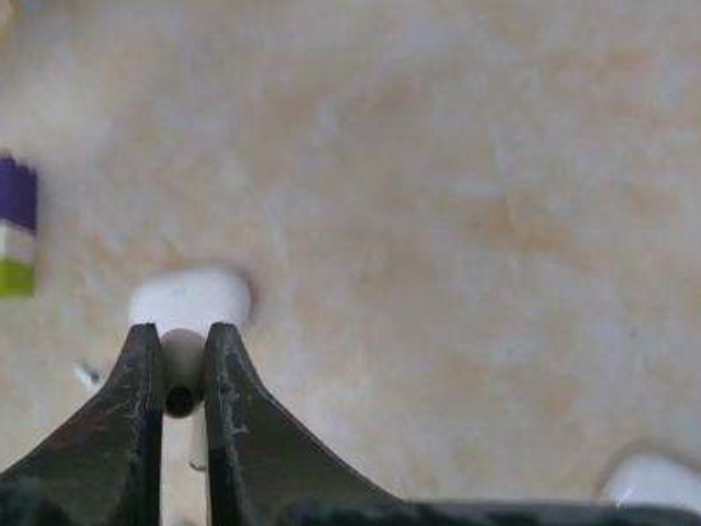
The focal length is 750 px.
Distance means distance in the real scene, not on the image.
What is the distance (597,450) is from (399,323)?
0.105 metres

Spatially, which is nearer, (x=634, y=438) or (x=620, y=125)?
(x=634, y=438)

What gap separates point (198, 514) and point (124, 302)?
1.021 ft

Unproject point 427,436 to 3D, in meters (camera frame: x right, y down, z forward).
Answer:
(0.035, 0.084, 0.380)

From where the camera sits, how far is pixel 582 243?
38.8 cm

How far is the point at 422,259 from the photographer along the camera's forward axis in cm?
39.6

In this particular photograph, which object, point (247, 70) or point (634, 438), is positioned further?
point (247, 70)

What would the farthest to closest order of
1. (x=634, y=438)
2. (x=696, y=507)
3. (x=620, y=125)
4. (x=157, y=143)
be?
(x=157, y=143)
(x=620, y=125)
(x=634, y=438)
(x=696, y=507)

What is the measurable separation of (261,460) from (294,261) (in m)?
0.323

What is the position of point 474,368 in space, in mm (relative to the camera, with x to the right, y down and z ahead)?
(58, 51, 383)

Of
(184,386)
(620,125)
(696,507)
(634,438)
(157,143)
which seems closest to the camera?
(184,386)

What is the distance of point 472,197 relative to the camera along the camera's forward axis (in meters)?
0.399

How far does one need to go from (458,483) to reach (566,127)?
18.3 cm

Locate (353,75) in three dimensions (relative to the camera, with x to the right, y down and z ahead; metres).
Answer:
(0.000, -0.104, 0.420)

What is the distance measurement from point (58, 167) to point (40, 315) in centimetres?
9.1

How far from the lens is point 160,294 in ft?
1.266

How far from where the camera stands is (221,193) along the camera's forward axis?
1.368 feet

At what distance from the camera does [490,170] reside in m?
0.400

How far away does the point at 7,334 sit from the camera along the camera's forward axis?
0.418 m

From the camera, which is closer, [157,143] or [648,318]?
[648,318]

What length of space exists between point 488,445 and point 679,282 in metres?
0.116

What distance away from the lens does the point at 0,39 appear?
0.615 ft

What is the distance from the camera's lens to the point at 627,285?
38.1cm
